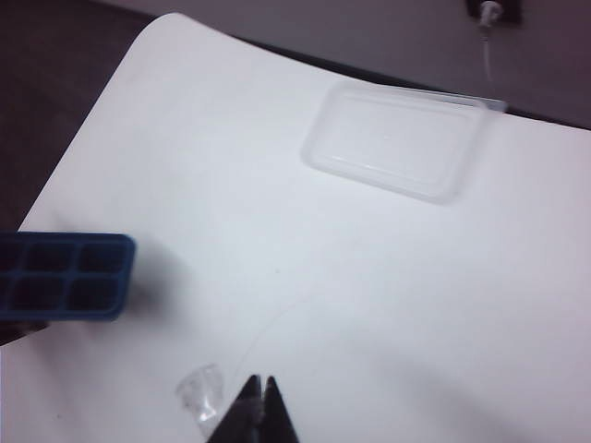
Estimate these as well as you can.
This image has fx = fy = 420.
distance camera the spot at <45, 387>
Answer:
around 36.1cm
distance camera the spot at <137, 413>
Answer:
around 30.6cm
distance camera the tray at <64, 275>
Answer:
around 28.9cm
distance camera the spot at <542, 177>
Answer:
around 23.2cm
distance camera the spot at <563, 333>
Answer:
around 20.4cm
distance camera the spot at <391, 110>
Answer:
around 29.1cm
